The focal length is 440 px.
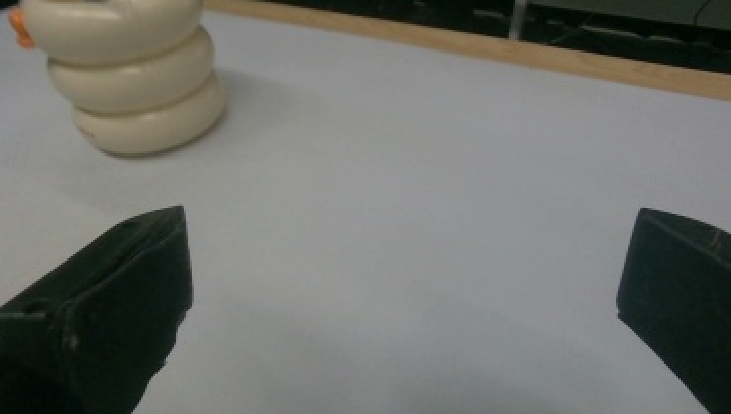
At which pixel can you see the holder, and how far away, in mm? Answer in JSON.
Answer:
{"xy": [124, 53], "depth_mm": 240}

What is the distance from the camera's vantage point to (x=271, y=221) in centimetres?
24.6

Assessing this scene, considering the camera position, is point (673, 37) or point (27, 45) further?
point (673, 37)

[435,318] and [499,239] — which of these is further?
[499,239]

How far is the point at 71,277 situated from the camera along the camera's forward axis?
61mm

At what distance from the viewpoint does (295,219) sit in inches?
9.75

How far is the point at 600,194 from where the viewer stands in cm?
25.5

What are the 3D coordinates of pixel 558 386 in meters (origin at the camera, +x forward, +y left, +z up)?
(0.178, -0.077, -0.072)

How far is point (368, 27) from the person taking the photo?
1.634ft

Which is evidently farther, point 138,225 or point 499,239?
point 499,239

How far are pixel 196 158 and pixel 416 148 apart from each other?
5.78 inches

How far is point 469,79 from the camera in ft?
1.18

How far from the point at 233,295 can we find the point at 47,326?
0.16m

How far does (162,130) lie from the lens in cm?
27.6

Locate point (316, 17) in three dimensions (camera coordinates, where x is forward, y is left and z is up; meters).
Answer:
(0.521, 0.060, 0.228)

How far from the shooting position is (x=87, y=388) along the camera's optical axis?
0.06 meters

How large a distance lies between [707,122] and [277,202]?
29.9 centimetres

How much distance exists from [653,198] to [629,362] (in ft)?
0.37
